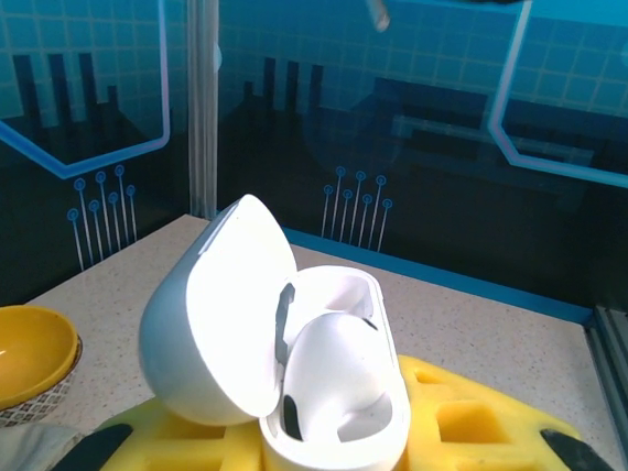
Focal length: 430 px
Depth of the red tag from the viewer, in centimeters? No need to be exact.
I don't see the red tag anywhere in the frame.

Where along the depth axis is the lid, counting from the camera, in centimeters? No need to be exact.
6 cm

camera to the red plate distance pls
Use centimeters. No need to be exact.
There isn't a red plate in this view.

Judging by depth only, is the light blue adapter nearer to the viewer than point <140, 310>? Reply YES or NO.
I can't find the light blue adapter in this picture.

